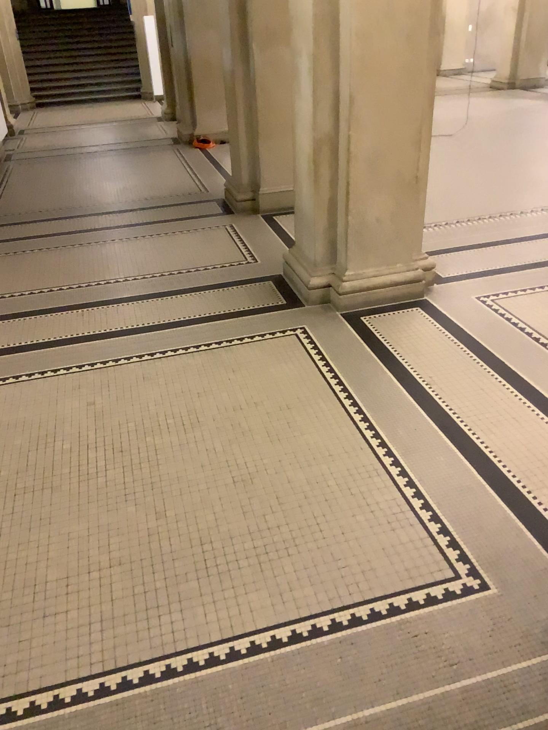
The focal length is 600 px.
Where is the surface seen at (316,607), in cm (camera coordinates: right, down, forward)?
(17, 99, 238)

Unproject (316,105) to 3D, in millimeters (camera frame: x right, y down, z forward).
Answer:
(304, -1741, 4168)

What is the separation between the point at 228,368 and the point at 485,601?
87.1 inches

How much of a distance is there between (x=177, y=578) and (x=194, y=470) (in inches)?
27.2

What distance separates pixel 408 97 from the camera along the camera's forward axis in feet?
13.4

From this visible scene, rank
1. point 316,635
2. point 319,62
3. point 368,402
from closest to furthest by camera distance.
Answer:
point 316,635
point 368,402
point 319,62

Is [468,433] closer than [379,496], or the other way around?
[379,496]

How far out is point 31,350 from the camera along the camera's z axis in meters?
4.38

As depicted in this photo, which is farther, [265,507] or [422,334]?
[422,334]

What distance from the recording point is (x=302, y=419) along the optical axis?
3.50 meters

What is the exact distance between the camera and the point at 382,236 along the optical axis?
4.54 m

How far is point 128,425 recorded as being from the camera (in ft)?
11.6

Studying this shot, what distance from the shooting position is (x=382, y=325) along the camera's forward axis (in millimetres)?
4449

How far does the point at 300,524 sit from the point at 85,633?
1.00 metres

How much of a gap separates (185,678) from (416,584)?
0.97m

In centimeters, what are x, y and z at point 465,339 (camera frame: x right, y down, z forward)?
(134, -12, 420)

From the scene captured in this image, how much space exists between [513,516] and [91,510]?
1.98m

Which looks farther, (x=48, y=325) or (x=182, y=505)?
(x=48, y=325)

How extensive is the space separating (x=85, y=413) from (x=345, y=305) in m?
2.12

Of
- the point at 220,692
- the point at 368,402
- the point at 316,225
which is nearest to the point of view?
the point at 220,692

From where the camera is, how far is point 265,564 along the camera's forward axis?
2.59m

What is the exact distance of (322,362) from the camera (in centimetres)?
403

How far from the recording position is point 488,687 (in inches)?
81.7
